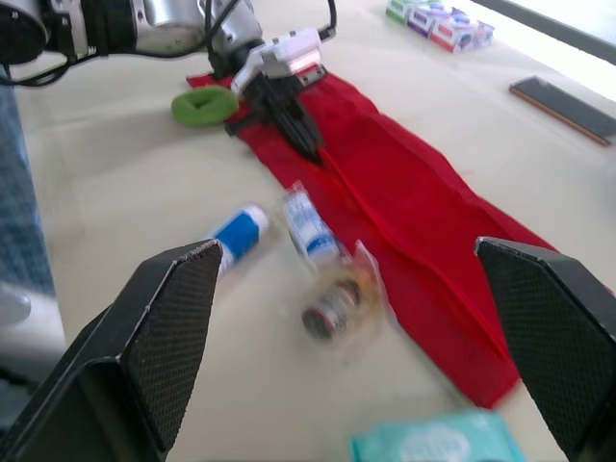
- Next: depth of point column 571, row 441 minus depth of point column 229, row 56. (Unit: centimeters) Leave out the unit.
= -32.1
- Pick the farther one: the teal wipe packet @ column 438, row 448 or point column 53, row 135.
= point column 53, row 135
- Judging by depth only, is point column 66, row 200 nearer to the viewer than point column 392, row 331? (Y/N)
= N
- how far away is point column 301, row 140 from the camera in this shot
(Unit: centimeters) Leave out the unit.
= 38.5
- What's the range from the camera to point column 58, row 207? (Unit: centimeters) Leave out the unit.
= 33.0
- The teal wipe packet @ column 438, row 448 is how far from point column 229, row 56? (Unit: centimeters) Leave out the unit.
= 38.3
